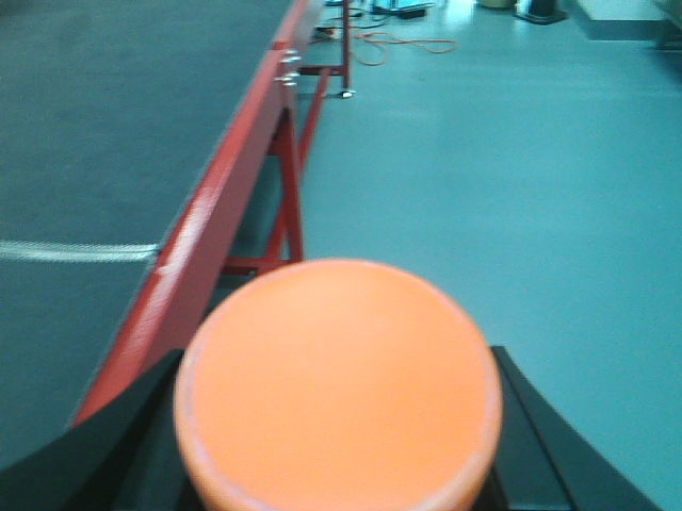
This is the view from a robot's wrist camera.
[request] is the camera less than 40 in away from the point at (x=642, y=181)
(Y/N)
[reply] N.
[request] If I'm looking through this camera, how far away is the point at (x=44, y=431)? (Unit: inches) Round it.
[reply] 15
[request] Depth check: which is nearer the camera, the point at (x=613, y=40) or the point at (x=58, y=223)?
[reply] point at (x=58, y=223)
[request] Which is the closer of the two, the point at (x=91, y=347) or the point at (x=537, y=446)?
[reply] point at (x=537, y=446)
